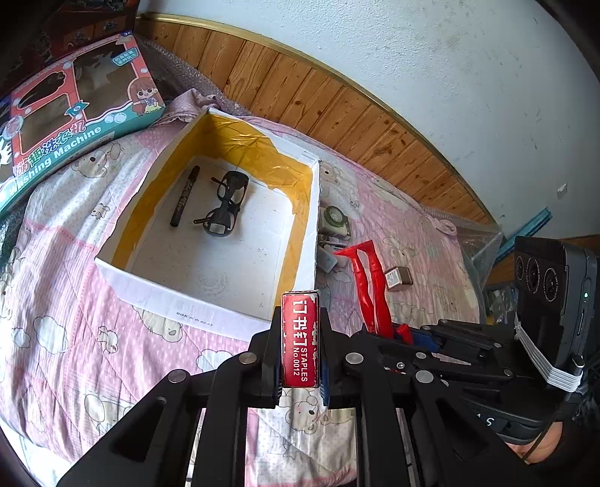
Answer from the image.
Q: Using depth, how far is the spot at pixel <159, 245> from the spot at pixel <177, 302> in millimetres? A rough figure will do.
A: ~149 millimetres.
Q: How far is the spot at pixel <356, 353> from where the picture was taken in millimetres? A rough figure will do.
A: ~80 millimetres.
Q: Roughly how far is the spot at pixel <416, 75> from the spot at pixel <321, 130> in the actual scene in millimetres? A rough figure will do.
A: ~322 millimetres.
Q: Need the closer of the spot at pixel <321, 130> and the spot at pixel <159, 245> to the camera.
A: The spot at pixel <159, 245>.
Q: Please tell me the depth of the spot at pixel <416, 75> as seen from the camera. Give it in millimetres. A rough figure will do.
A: ~405 millimetres.
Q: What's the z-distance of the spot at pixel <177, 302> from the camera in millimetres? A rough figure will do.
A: ~194 millimetres.
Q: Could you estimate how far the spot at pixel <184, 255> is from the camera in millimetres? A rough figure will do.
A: ~311 millimetres.
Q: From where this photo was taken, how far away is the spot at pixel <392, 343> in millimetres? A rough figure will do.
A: ~127 millimetres.
